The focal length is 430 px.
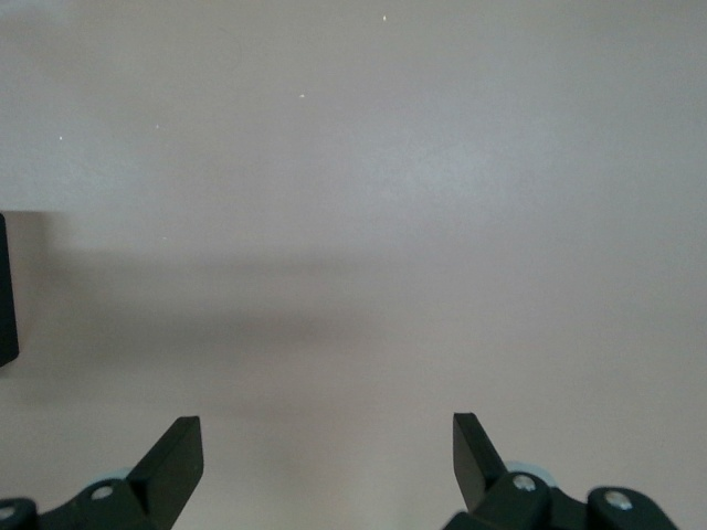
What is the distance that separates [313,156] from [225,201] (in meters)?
0.139

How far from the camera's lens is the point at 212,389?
0.644m

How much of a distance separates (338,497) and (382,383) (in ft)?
0.659

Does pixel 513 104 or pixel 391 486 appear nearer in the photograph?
pixel 513 104

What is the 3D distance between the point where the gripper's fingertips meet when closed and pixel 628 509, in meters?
0.100

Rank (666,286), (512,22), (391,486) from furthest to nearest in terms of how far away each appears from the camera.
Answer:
(391,486), (666,286), (512,22)

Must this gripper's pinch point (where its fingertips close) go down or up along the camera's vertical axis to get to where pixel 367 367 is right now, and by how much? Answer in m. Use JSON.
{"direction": "down", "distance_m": 0.088}

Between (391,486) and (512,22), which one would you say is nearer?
(512,22)

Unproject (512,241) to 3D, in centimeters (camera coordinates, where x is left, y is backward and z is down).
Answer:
(-21.8, -59.7, -3.6)

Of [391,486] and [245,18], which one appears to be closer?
[245,18]

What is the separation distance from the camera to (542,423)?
632mm

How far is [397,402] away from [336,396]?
91 millimetres

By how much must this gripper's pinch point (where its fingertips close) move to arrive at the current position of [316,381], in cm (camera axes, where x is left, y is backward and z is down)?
(4.8, -47.2, 11.1)

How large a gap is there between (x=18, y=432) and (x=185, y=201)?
459 millimetres

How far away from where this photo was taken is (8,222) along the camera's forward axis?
0.617 metres

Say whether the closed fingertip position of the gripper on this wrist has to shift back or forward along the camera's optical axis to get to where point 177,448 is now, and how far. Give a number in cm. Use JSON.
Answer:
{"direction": "back", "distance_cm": 3.4}

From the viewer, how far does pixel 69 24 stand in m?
0.575

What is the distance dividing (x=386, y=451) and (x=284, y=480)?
0.546 ft

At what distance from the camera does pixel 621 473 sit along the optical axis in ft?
2.097

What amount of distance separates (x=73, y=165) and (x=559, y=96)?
68.0cm

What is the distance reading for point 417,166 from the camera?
23.09 inches

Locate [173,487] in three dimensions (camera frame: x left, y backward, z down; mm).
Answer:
(55, -127, 66)

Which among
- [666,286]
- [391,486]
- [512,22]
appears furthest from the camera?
[391,486]

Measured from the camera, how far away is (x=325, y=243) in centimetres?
60.6

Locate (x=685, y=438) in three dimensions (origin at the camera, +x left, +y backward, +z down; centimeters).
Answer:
(-48.7, -62.8, 25.5)

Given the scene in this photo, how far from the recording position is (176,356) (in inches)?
25.17

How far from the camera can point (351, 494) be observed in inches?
26.03
